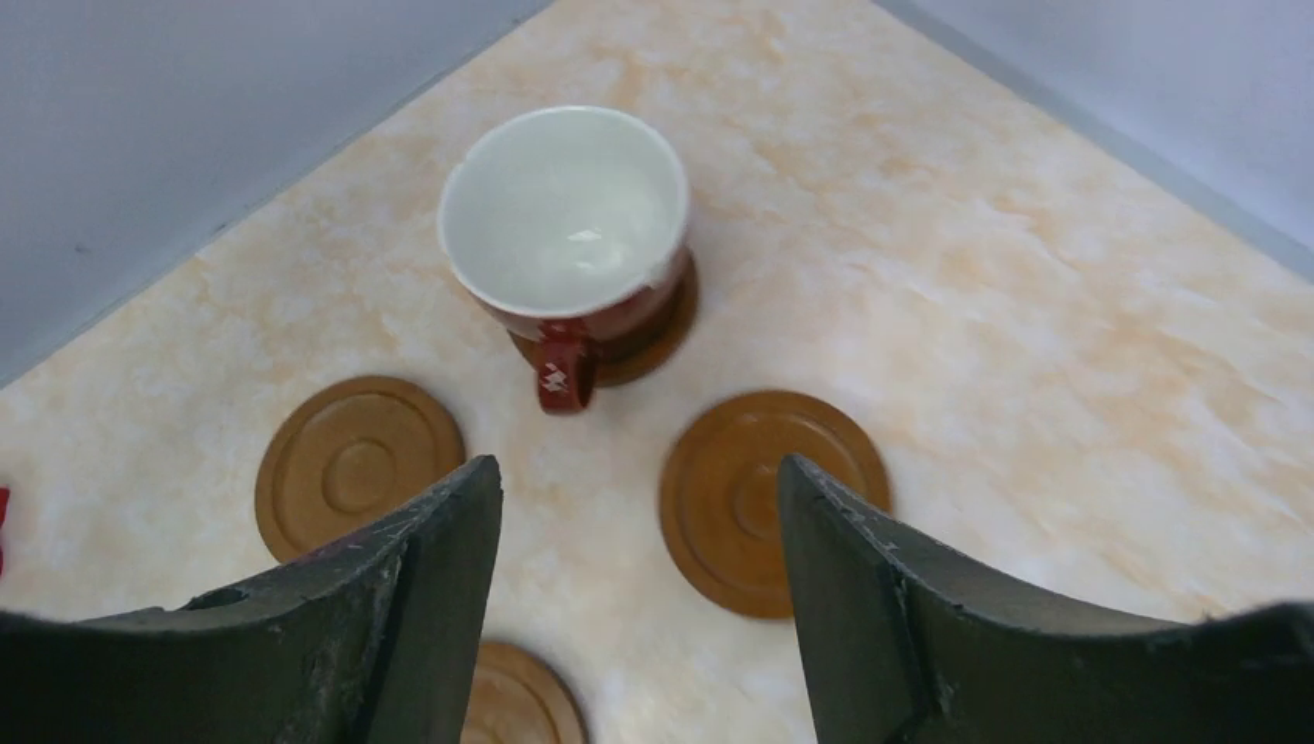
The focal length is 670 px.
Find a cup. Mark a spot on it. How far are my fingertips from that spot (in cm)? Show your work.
Where the fingertips would meet: pixel (639, 469), depth ≈ 14.9 cm
Cup: pixel (563, 208), depth ≈ 35.1 cm
Ahead = object depth - fingertip depth = 35.1 - 14.9 = 20.2 cm
Right of the fingertips ≈ -4.5 cm
Down from the fingertips ≈ -10.9 cm
Distance = √(ahead² + right² + down²) = √(20.2² + (-4.5)² + (-10.9)²) = 23.4 cm
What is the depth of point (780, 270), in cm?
37.1
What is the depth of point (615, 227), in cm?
35.6
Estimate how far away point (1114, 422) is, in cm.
32.1
